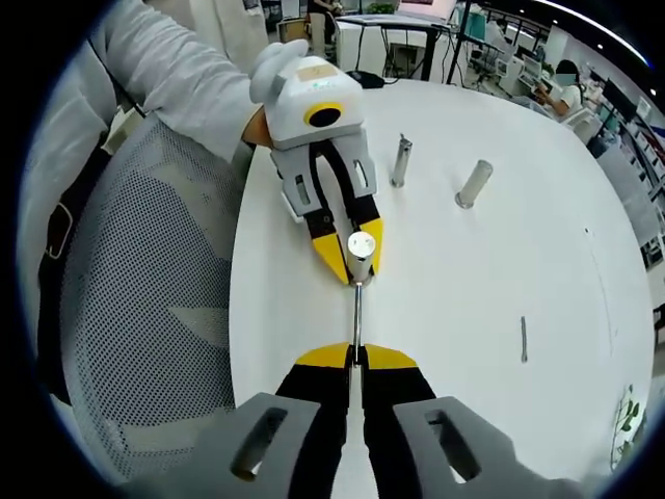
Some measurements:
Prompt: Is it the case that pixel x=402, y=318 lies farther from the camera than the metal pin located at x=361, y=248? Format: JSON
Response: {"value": true}

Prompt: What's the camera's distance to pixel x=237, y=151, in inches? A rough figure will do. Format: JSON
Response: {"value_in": 11}

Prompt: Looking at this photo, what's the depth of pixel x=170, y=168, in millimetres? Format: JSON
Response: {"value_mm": 177}

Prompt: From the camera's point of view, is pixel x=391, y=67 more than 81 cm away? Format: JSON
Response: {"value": true}

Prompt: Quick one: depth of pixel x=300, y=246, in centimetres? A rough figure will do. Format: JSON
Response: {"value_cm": 22}

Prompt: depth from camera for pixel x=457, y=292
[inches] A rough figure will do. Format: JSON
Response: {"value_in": 8}

